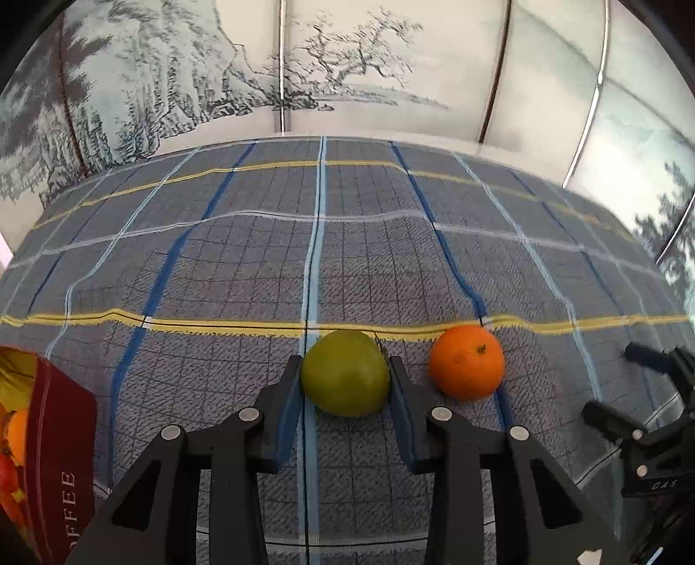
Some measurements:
1. narrower than 60 mm, the green round fruit?
yes
